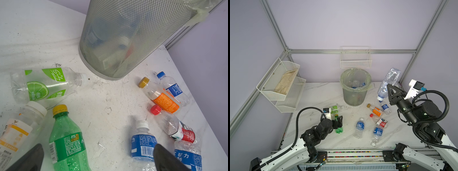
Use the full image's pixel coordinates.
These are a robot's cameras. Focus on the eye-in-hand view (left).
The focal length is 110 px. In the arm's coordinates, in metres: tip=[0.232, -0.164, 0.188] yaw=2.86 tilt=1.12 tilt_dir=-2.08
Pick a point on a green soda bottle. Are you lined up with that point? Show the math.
Green soda bottle: pixel (70, 150)
Spot straight below the gripper: (69, 160)
Error right in the image ≈ -0.001 m
Error up in the image ≈ 0.012 m
Image right, in the arm's axes = (cos(yaw), sin(yaw)) = (cos(2.86), sin(2.86)) = (-0.961, 0.278)
Image up, in the arm's axes = (-sin(yaw), cos(yaw)) = (-0.278, -0.961)
Move = error right * image right + error up * image up = -0.001 * (-0.961, 0.278) + 0.012 * (-0.278, -0.961) = (-0.002, -0.012) m
Goal = tip + move = (0.232, -0.164) + (-0.002, -0.012) = (0.230, -0.176) m
Length of the move = sqrt((-0.002)^2 + (-0.012)^2) = 0.012 m
Lined up (within 0.02 m)? 0.012 < 0.02, so yes
